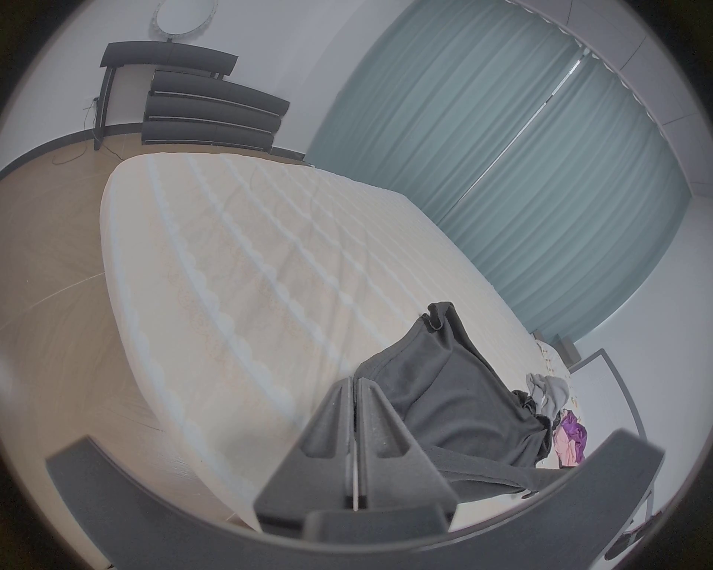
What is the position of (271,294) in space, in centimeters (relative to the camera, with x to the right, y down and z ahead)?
(-9.4, 1.1, 20.5)

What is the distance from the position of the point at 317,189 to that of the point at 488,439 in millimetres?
642

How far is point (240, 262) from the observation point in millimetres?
204

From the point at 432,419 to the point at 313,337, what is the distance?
18.0 cm

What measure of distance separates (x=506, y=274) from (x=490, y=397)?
1.452m

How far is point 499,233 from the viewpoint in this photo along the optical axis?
127.2 cm

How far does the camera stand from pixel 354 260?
0.344 m

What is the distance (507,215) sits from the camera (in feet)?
3.933

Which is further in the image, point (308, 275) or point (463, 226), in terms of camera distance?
point (463, 226)

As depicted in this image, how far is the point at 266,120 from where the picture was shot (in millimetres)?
1322

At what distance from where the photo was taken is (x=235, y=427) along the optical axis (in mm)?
112

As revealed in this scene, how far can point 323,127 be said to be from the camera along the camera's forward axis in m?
1.726

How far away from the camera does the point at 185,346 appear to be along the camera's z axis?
12.4cm

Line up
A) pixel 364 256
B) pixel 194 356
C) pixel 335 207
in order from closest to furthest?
pixel 194 356 → pixel 364 256 → pixel 335 207

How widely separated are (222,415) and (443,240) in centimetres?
115.6

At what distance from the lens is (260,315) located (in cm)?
18.3

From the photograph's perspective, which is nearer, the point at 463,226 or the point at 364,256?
the point at 364,256

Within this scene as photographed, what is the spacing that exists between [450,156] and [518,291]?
1.235m

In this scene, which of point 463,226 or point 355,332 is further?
point 463,226

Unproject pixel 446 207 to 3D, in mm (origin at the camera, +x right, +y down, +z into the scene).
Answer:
(747, -639, 1431)

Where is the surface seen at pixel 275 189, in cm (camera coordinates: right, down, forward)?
(-16.4, -19.6, 35.2)

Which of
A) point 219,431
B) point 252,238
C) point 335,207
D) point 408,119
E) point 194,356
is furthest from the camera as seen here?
point 408,119

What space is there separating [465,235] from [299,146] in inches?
76.97
